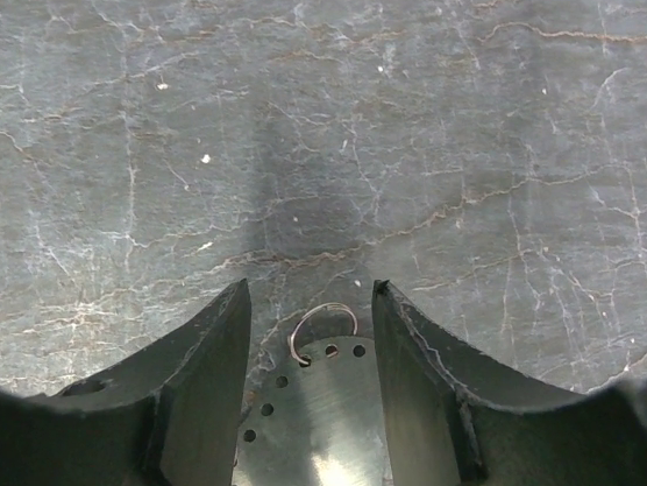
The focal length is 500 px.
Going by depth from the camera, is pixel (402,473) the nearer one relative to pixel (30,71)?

Yes

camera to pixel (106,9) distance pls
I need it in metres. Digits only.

0.152

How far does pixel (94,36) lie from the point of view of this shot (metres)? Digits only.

0.151

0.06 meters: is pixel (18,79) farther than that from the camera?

Yes

